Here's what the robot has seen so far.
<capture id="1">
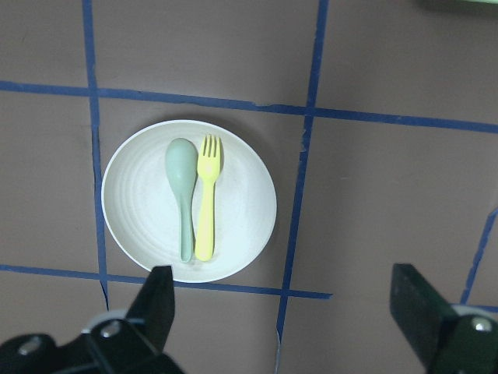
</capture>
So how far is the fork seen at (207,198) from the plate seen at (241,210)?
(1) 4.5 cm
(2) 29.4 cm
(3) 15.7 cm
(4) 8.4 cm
1
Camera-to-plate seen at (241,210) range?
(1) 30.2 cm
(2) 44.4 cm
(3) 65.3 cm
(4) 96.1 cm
2
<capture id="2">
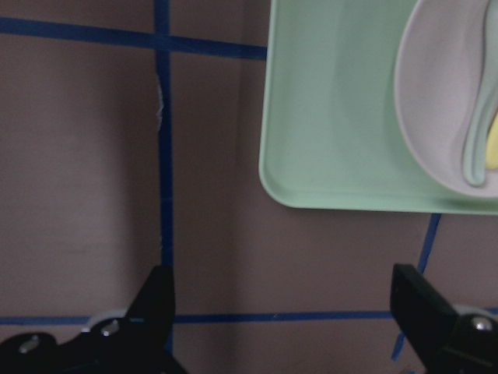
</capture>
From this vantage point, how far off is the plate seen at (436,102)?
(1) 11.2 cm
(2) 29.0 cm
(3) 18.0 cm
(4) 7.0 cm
2
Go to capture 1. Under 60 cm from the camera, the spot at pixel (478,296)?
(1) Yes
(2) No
1
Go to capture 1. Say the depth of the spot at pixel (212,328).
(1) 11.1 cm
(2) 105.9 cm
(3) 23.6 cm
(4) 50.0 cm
4
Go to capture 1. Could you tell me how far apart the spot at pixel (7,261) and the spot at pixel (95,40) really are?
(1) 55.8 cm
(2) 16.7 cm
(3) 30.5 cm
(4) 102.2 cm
3
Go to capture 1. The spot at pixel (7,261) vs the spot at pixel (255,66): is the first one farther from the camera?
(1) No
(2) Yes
2
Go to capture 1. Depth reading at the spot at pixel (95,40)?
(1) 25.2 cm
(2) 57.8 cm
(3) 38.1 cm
3
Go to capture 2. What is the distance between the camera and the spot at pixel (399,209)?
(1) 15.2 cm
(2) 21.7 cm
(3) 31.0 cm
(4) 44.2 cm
3
